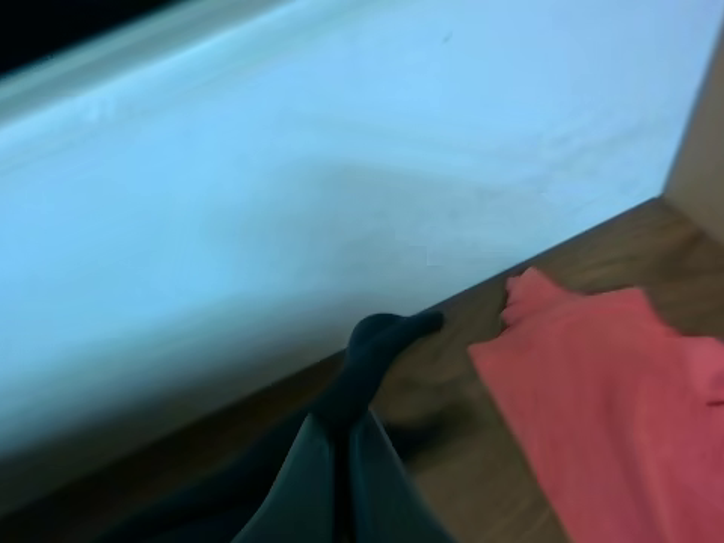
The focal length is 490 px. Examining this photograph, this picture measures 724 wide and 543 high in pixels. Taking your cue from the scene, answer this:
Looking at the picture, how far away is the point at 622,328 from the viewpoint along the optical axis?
0.506 metres

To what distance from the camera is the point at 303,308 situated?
0.475 m

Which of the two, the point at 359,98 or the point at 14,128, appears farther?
the point at 359,98

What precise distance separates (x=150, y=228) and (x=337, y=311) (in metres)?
0.218

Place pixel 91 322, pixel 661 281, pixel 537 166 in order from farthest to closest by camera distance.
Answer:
pixel 661 281, pixel 537 166, pixel 91 322

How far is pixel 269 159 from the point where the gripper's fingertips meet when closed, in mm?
276

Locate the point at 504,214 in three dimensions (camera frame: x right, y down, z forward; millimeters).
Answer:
(145, -58, 507)

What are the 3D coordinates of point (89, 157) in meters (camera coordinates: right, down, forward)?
(-0.166, -0.070, 0.289)

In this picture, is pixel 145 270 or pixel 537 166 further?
pixel 537 166

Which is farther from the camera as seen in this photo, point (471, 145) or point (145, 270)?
point (471, 145)

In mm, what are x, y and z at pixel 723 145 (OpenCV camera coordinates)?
(363, -127, 506)

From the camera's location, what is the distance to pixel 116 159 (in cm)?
29.6

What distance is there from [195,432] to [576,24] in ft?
1.751

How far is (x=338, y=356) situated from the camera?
559mm

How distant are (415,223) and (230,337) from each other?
204 mm

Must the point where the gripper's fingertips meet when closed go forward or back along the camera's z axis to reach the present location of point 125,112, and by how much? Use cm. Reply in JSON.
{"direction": "forward", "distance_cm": 18.9}

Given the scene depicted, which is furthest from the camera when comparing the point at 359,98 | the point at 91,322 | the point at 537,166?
the point at 537,166

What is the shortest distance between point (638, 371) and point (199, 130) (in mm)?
443

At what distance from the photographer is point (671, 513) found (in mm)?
401

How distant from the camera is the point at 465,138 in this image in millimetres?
409

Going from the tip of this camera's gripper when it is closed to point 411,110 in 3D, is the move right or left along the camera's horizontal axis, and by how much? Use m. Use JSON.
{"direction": "right", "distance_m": 0.041}

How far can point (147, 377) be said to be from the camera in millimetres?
450

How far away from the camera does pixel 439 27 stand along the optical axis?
1.103ft

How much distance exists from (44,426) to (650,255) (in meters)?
0.652

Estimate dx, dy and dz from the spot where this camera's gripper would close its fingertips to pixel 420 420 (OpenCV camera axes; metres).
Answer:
(0.063, 0.116, 0.406)

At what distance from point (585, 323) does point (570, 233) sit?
12.2 cm

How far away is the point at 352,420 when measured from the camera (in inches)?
3.39
